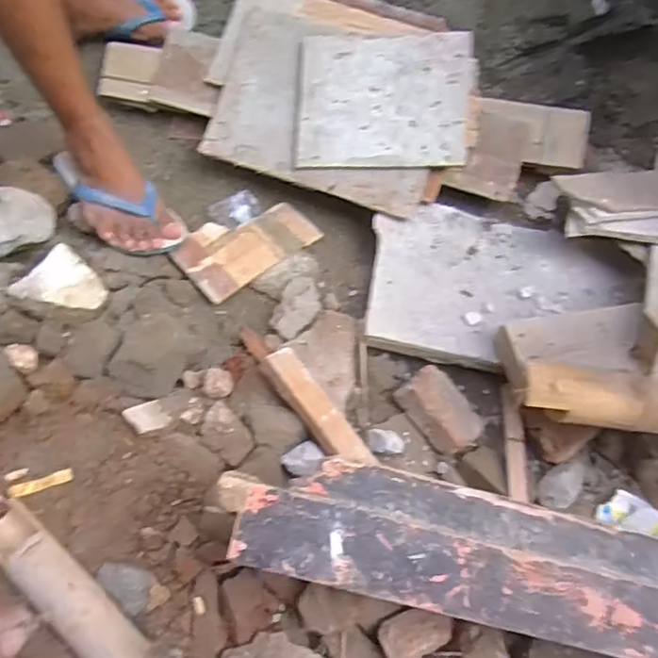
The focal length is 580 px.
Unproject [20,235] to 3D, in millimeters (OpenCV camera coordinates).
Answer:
(-414, -126, 783)

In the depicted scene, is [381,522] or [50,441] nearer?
[381,522]

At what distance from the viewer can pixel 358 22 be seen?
36.17 inches

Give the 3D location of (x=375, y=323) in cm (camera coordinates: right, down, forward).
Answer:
(6.1, -0.7, 75.7)

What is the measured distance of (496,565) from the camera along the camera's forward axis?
50.0 cm

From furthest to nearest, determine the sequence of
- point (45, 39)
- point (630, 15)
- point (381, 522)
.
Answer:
point (630, 15) > point (45, 39) > point (381, 522)

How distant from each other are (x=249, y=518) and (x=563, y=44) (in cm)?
96.8

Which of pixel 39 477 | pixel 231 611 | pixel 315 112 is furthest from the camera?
pixel 315 112

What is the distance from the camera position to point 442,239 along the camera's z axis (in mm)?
847

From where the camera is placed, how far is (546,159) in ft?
2.967

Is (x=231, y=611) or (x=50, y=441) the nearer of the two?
(x=231, y=611)

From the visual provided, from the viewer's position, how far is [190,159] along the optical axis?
0.994 meters

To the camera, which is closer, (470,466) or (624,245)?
(470,466)

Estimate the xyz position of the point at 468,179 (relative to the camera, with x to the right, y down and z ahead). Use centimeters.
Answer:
(21.5, -23.1, 90.1)

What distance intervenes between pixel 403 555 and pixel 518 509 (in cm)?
11.4

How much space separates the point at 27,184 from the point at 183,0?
1.626ft

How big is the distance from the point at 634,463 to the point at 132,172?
77.7 centimetres

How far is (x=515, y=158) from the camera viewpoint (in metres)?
0.905

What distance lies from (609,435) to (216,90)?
30.89 inches

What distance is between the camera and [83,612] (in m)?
0.503

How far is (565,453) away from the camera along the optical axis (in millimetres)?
730

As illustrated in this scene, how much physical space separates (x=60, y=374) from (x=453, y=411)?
48.4cm

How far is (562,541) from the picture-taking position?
1.719ft
